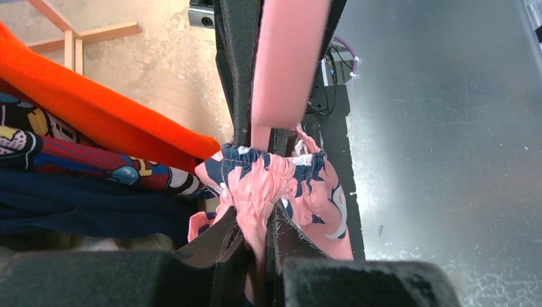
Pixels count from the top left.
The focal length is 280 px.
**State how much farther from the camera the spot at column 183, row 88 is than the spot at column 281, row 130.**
45.6 centimeters

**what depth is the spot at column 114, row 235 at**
28.0 centimeters

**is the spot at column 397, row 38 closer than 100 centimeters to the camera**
yep

